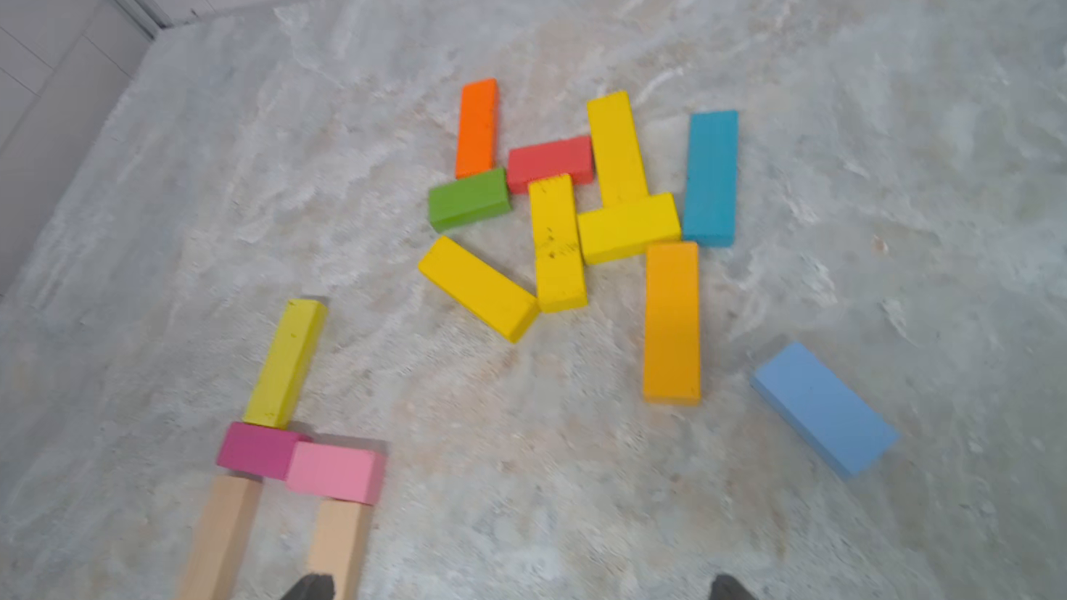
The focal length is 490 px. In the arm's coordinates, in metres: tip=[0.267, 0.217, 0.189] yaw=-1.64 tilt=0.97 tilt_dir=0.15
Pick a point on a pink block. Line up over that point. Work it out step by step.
Pink block: at (343, 474)
Spot straight below the gripper: (625, 589)
Offset right in the picture ≈ -0.164 m
Offset up in the picture ≈ 0.058 m
Picture right, in the arm's axes = (cos(yaw), sin(yaw)) = (cos(-1.64), sin(-1.64)) = (-0.069, -0.998)
Picture up, in the arm's axes = (-sin(yaw), cos(yaw)) = (0.998, -0.069)
Move = offset right × picture right + offset up × picture up = -0.164 × (-0.069, -0.998) + 0.058 × (0.998, -0.069) = (0.069, 0.160) m
Goal = tip + move = (0.267, 0.217) + (0.069, 0.160) = (0.336, 0.377) m
Distance to move = √(0.069² + 0.160²) = 0.174 m
Lined up to begin with (within 0.02 m)? 0.174 ≥ 0.02, so no
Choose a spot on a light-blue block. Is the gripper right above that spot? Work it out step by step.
Light-blue block: at (817, 404)
Spot straight below the gripper: (625, 589)
Offset right in the picture ≈ 0.104 m
Offset up in the picture ≈ 0.077 m
Picture right, in the arm's axes = (cos(yaw), sin(yaw)) = (cos(-1.64), sin(-1.64)) = (-0.069, -0.998)
Picture up, in the arm's axes = (-sin(yaw), cos(yaw)) = (0.998, -0.069)
Move = offset right × picture right + offset up × picture up = 0.104 × (-0.069, -0.998) + 0.077 × (0.998, -0.069) = (0.070, -0.109) m
Goal = tip + move = (0.267, 0.217) + (0.070, -0.109) = (0.337, 0.108) m
Distance to move = √(0.070² + (-0.109)²) = 0.130 m
Lined up (within 0.02 m)? 0.130 ≥ 0.02, so no
